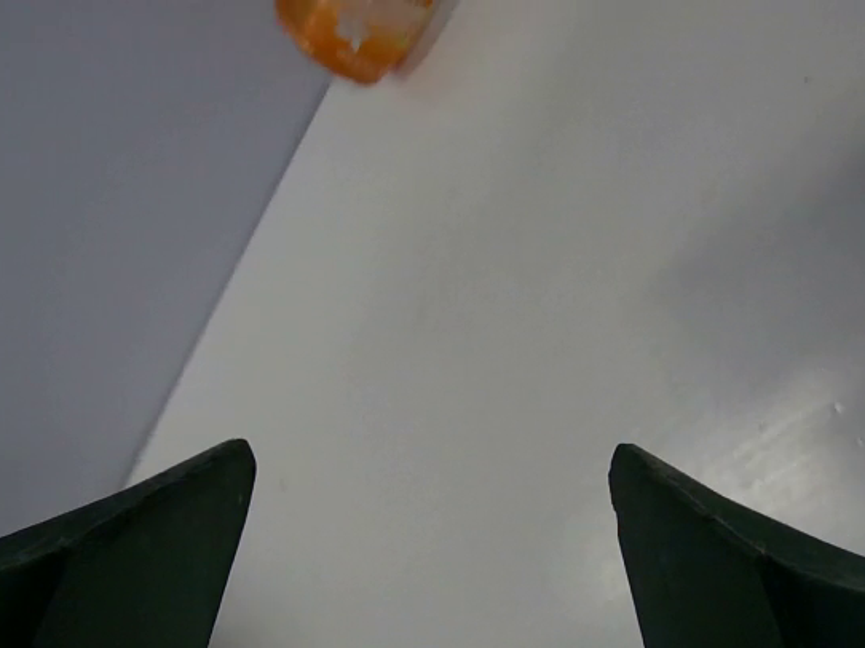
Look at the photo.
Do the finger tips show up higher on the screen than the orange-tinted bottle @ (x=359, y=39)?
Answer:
No.
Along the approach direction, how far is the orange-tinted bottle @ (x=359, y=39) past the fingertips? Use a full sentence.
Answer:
The approach depth from the fingertips to the orange-tinted bottle @ (x=359, y=39) is about 21.6 centimetres.
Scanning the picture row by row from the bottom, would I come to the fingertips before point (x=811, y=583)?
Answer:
No.
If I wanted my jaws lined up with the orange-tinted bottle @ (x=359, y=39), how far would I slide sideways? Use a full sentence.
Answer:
The TCP must translate sideways to align with the orange-tinted bottle @ (x=359, y=39), by 3.8 centimetres to the left.
